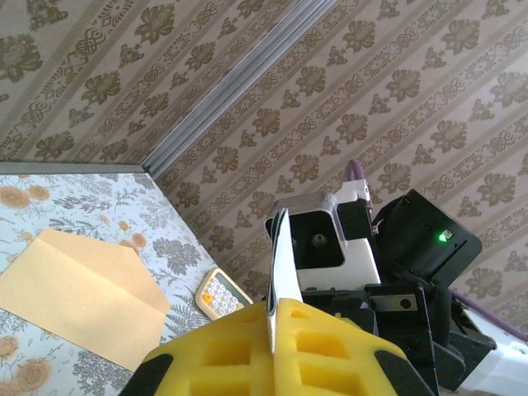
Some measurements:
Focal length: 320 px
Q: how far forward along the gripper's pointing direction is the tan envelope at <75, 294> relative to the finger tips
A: 25.3 cm
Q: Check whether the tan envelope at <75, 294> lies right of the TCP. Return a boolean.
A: false
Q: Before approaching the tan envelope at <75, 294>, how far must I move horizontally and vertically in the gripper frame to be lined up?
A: left: 25.6 cm and down: 22.6 cm
